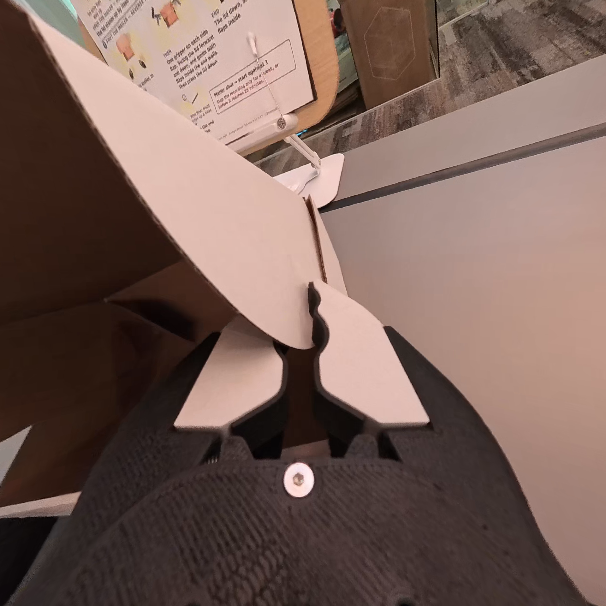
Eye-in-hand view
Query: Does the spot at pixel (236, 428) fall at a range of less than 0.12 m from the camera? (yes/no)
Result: Yes
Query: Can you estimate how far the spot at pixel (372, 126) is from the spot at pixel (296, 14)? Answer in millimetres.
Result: About 2236 mm apart.
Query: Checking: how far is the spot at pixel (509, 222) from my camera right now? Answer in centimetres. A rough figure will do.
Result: The spot at pixel (509, 222) sits about 26 cm away.
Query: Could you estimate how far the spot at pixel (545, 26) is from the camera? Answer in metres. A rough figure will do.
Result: The spot at pixel (545, 26) sits about 1.77 m away.
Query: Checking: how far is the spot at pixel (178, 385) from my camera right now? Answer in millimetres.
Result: Roughly 75 mm.
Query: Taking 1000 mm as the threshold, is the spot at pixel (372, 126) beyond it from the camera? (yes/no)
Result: Yes
